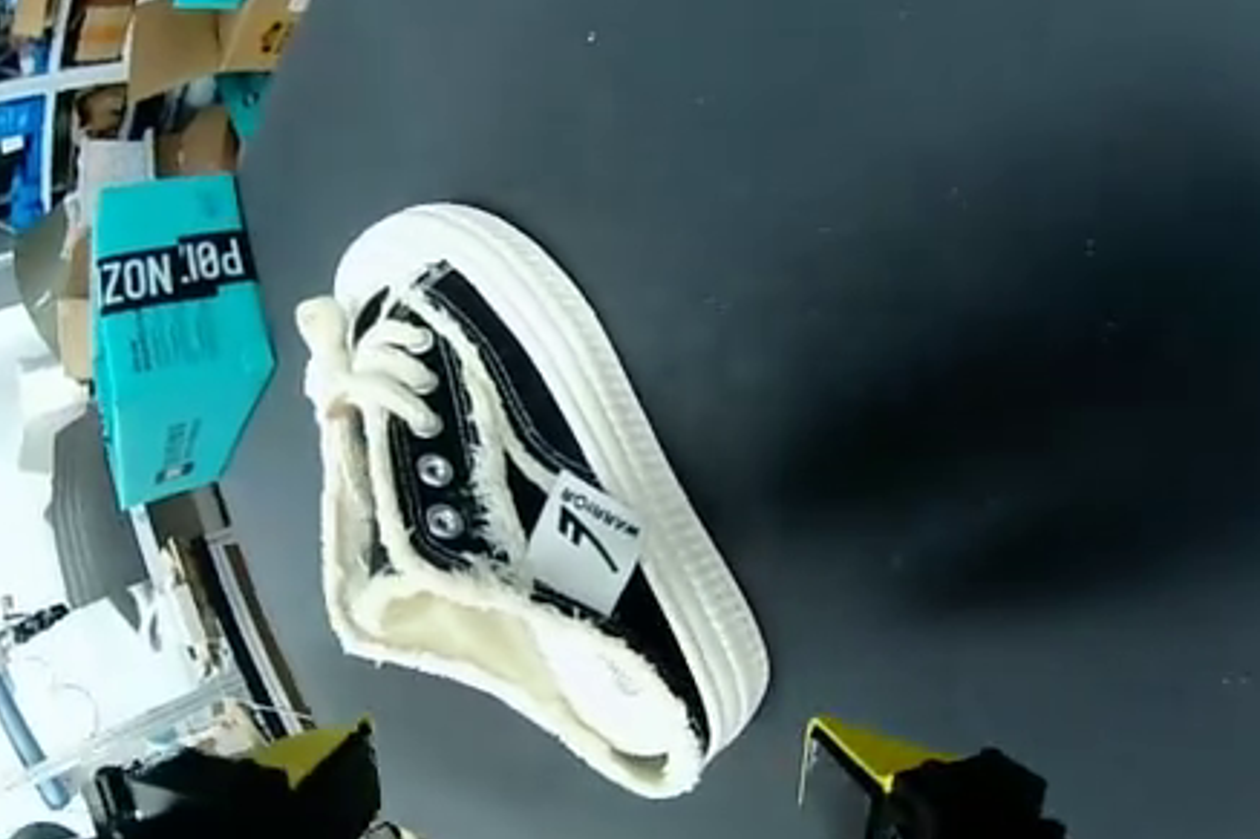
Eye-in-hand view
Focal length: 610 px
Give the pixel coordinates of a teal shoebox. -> (183, 327)
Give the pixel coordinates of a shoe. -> (517, 508)
